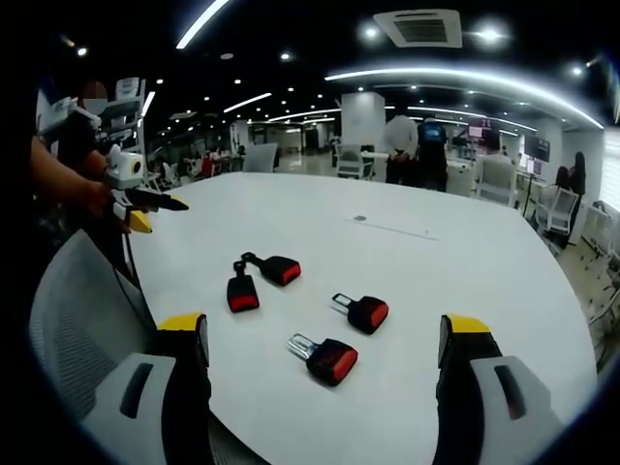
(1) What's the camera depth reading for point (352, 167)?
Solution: About 3116 mm
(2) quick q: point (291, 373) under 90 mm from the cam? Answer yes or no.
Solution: No
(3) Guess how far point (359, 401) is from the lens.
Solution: About 163 mm
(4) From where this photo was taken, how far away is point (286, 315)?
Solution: About 299 mm
